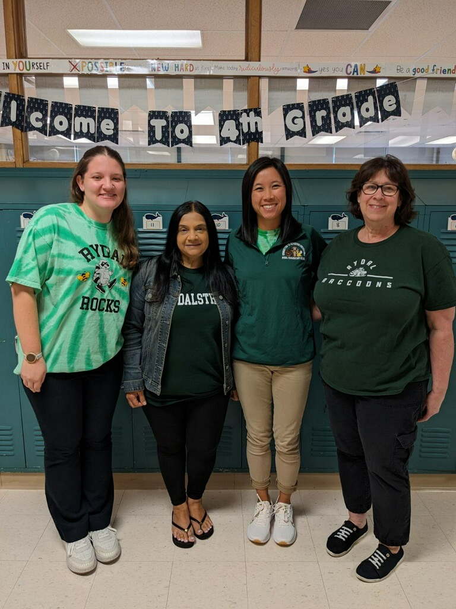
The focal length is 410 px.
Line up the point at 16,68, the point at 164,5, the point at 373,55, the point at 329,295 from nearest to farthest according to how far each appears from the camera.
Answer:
1. the point at 329,295
2. the point at 16,68
3. the point at 164,5
4. the point at 373,55

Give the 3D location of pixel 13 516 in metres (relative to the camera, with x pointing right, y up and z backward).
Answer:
(-1.10, -1.09, -2.12)

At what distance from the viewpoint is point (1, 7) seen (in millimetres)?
2713

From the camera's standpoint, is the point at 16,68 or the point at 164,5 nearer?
the point at 16,68

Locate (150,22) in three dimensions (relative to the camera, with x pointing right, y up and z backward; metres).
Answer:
(-0.65, 2.36, -3.47)

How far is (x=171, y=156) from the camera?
2.33 metres

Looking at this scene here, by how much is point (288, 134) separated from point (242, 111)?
0.28 m

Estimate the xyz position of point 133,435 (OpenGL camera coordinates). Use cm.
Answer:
(-52, -71, -225)

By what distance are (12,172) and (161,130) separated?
0.79 metres

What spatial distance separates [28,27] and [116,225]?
3.58 metres

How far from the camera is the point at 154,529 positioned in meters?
2.03

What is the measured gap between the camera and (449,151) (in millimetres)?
2285

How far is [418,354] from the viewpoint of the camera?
1580 mm

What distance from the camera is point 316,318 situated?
1.91 metres

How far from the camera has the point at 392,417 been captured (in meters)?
1.58

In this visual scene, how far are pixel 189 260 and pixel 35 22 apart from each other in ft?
11.7

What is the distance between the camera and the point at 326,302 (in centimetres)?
164

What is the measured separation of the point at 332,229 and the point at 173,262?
82 centimetres

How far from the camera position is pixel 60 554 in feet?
6.16

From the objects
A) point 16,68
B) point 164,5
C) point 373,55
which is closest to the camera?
point 16,68

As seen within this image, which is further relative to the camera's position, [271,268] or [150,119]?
[150,119]

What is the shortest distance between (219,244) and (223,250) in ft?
0.12

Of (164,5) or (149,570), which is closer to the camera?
(149,570)
